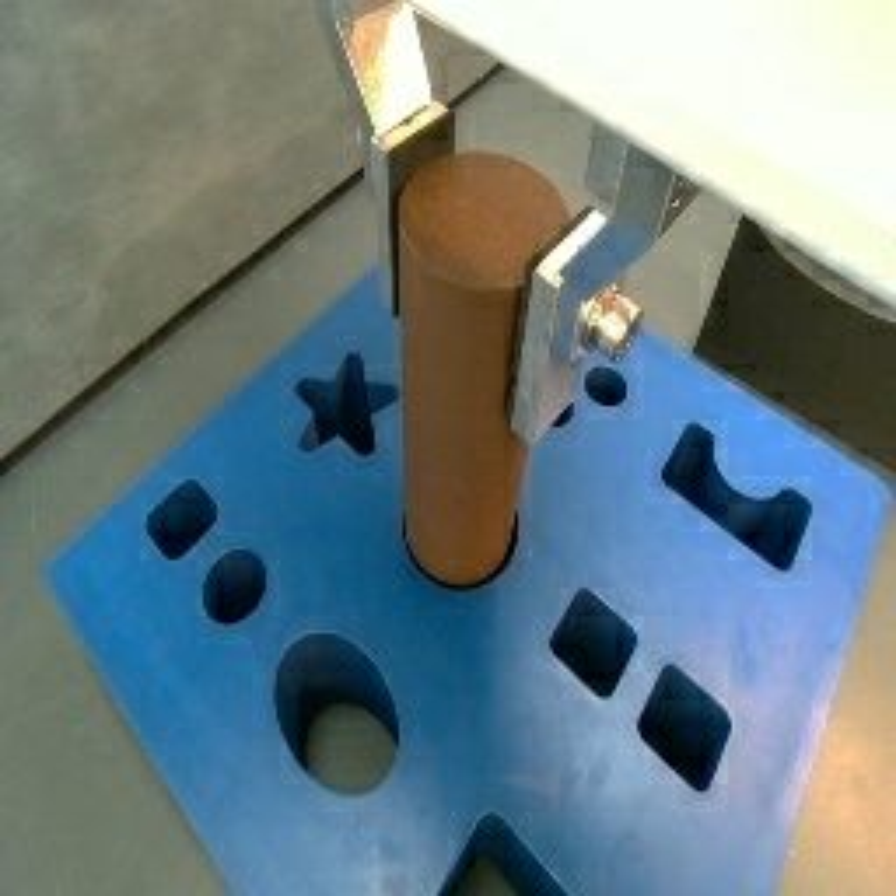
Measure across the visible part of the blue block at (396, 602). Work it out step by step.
Physical size ≈ 26.4 cm
Edges: (78, 538), (830, 690)
Size in the image = √((830 - 78)² + (690 - 538)²) = 767 px
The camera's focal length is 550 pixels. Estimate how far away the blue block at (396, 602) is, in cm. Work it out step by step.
Distance = focal length · physical size / size in the image = 550 · 26.4 / 767 = 18.9 cm
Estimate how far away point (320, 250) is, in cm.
36.8
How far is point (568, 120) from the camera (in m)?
0.459
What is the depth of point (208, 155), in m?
0.342
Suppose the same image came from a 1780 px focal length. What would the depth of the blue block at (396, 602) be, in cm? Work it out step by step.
Distance = focal length · physical size / size in the image = 1780 · 26.4 / 767 = 61.3 cm
